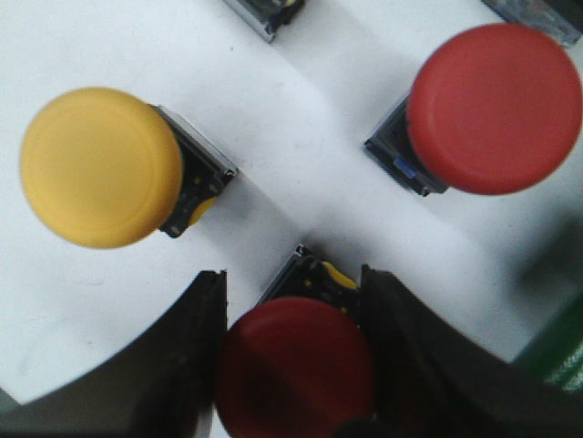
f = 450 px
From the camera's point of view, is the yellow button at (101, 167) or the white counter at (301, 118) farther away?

The white counter.

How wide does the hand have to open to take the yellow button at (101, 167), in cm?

3.8 cm.

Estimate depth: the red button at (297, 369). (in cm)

10.0 cm.

